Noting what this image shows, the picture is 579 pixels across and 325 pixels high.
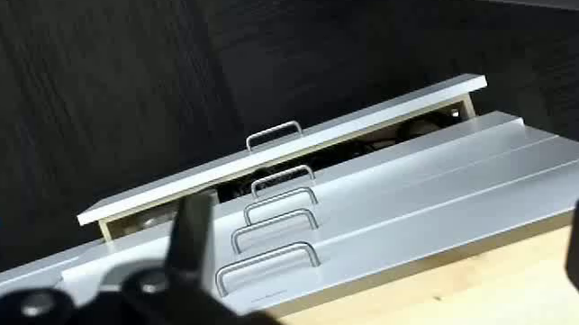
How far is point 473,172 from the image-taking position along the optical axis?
82.0cm

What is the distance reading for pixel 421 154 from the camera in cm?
103.3

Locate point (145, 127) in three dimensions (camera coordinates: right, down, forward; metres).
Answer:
(-0.325, -0.079, 1.477)

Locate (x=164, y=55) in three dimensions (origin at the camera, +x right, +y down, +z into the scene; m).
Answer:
(-0.277, -0.237, 1.449)

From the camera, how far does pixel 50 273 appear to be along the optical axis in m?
1.19

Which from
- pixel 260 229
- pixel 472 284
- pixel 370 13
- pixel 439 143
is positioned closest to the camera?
pixel 472 284

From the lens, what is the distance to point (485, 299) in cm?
55.0

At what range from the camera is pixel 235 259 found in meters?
0.78

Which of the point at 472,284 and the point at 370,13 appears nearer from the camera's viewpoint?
the point at 472,284

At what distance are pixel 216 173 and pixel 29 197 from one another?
0.56m

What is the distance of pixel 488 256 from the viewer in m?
0.54

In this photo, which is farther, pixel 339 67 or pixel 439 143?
pixel 339 67

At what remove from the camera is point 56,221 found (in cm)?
151.9

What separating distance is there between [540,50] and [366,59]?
1.191 feet

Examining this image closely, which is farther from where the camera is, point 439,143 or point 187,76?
point 187,76

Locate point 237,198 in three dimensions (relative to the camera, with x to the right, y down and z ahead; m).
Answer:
(-0.092, 0.063, 1.151)

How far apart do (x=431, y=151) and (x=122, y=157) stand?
0.75m

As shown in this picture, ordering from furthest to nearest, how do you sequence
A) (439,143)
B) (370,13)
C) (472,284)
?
(370,13), (439,143), (472,284)

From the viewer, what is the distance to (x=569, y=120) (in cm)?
142.0

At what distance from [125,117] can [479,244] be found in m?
1.07

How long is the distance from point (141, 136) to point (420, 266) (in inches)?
40.71

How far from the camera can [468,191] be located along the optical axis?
743mm

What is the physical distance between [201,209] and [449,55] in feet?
4.40
